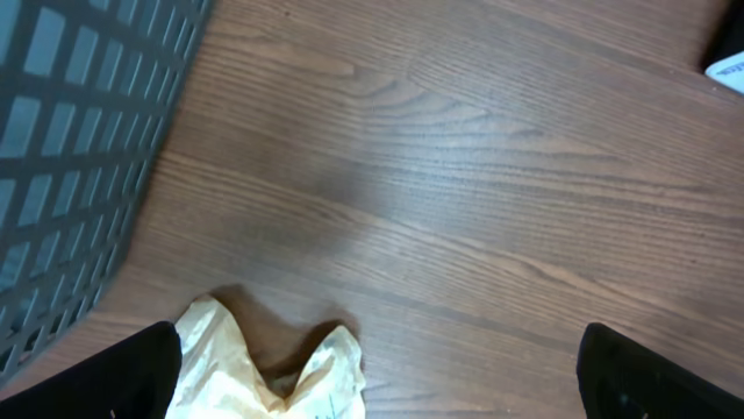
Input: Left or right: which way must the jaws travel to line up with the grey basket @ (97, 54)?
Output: Left.
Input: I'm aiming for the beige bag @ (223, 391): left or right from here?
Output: Left.
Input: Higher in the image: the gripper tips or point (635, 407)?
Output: The gripper tips.
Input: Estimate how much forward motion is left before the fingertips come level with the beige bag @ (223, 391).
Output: About 14.2cm.
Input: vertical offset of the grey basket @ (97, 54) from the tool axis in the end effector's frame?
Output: Up 6.0cm.
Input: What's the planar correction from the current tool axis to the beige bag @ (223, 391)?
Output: Left 12.5cm and down 19.9cm.
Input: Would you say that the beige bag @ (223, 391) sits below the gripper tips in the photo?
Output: Yes.
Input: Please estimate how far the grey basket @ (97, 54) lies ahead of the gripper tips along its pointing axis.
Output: About 12.8cm.
